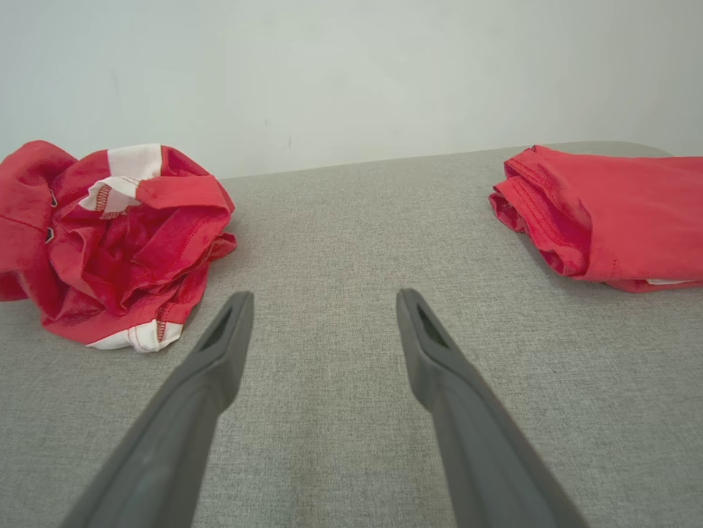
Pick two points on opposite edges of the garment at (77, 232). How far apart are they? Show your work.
Real size ≈ 12.8 cm
Edge pixels: (41, 312), (116, 149)
Apparent size = √((116 - 41)² + (312 - 149)²) = 179 px
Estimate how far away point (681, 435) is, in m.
0.15
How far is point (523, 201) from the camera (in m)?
0.27
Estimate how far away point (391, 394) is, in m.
0.19
